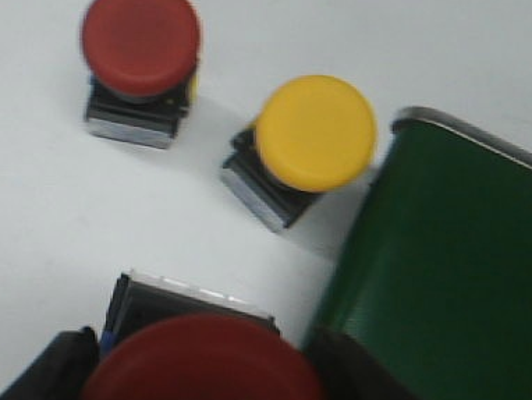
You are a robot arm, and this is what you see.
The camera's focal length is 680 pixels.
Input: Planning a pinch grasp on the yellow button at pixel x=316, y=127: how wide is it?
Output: 3.8 cm.
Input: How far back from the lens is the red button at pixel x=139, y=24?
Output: 21.7 cm.
